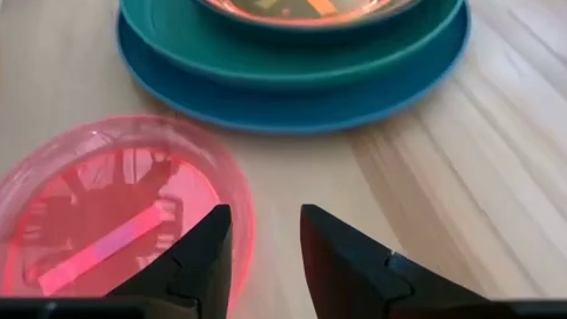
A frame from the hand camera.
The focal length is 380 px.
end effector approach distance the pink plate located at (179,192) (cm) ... 10.6
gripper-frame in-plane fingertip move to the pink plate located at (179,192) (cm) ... left by 4.3 and down by 4.5
